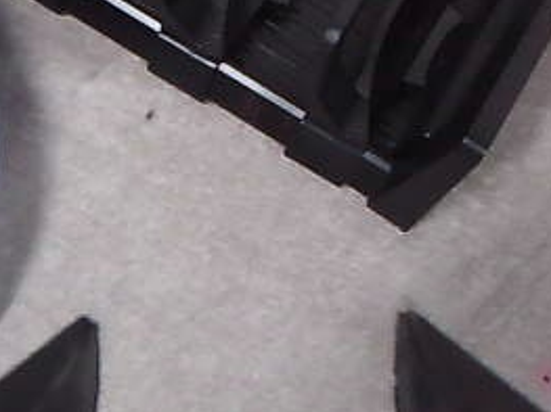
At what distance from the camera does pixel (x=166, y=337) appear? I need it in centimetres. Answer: approximately 30.7 centimeters
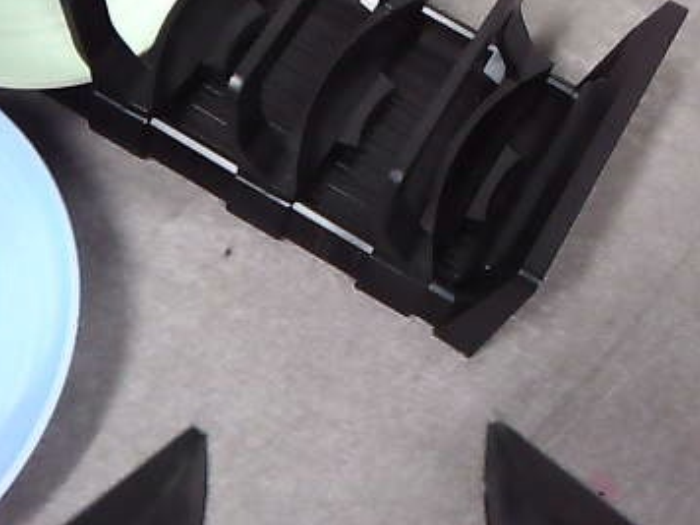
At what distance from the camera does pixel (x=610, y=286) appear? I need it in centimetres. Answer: approximately 34.4 centimeters
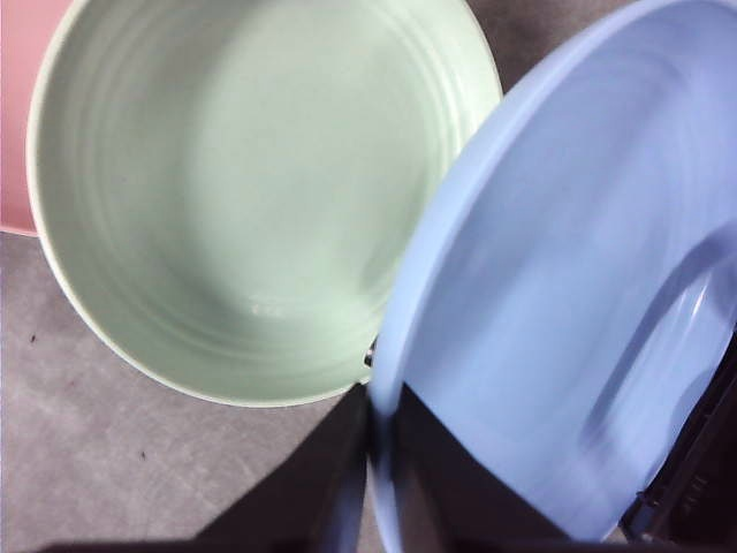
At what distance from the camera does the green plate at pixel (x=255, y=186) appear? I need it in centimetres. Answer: approximately 22.6 centimeters
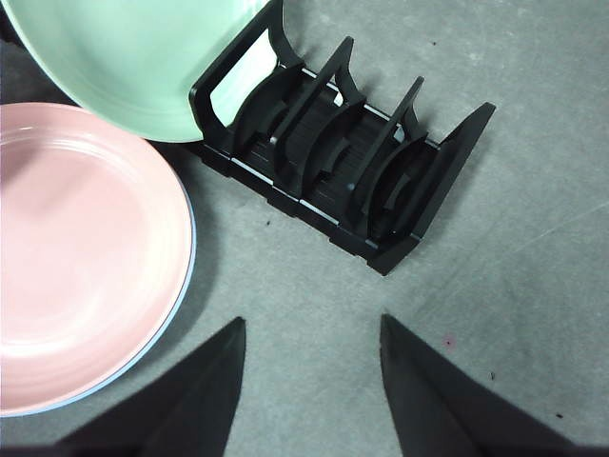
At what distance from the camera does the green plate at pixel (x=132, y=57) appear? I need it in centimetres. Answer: approximately 29.2 centimeters
